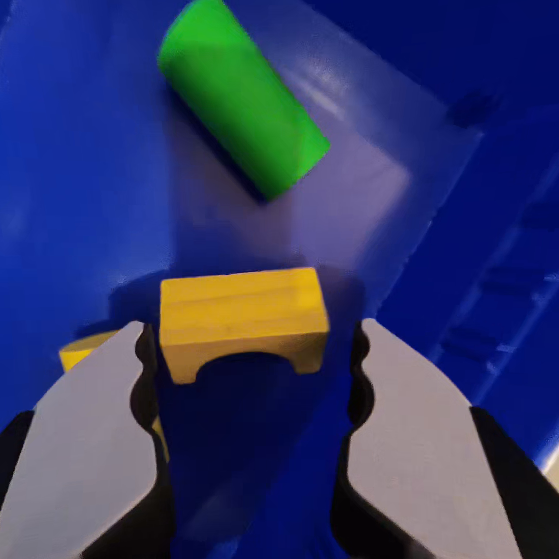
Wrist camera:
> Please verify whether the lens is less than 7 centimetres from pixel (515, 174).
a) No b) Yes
a) No
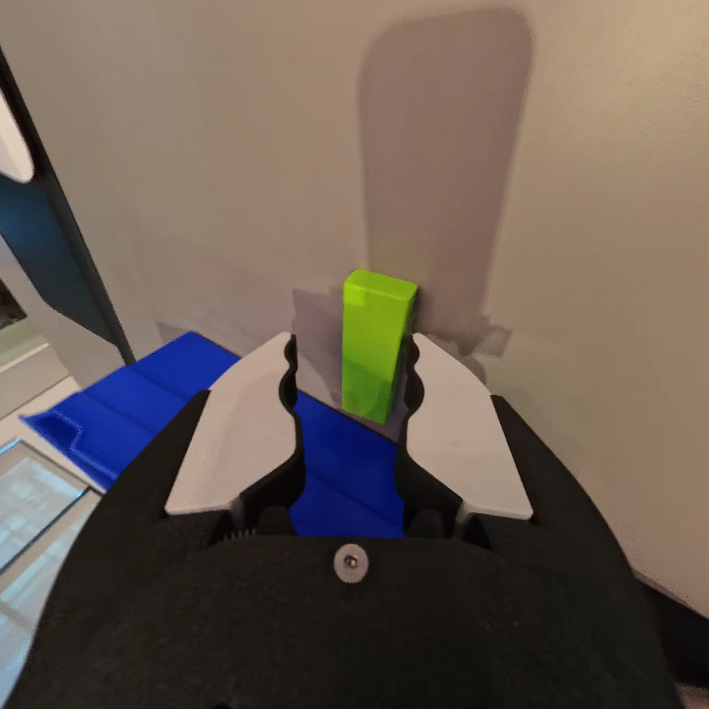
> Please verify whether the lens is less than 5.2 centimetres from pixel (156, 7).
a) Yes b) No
b) No
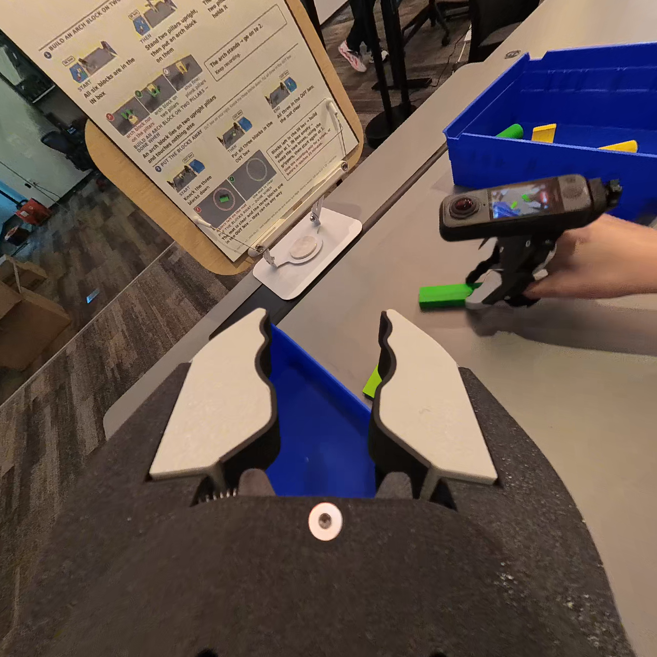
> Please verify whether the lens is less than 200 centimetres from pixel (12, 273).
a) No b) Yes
a) No
